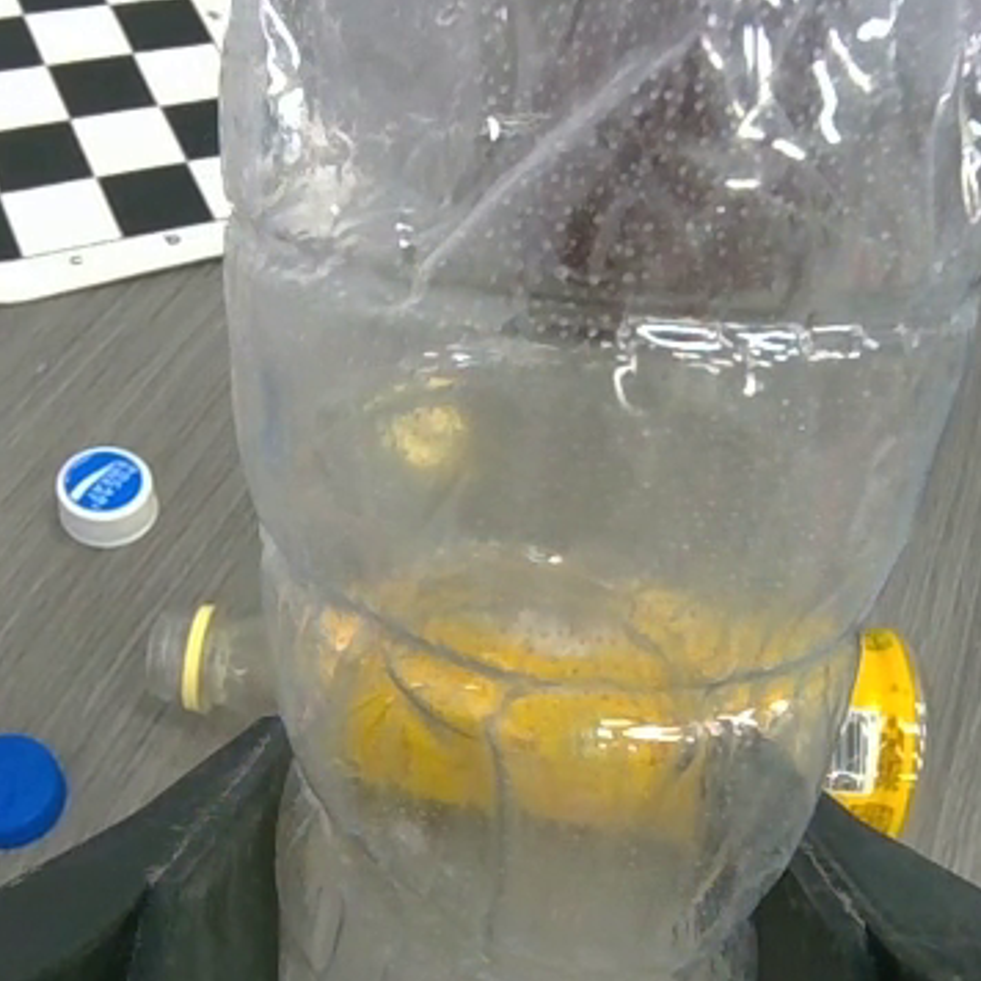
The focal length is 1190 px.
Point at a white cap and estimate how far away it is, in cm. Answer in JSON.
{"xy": [108, 505], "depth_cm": 37.6}
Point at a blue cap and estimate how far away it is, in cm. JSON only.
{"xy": [4, 772], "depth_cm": 32.7}
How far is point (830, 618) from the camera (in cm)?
9.3
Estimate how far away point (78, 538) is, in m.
0.382
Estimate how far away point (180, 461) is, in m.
0.407
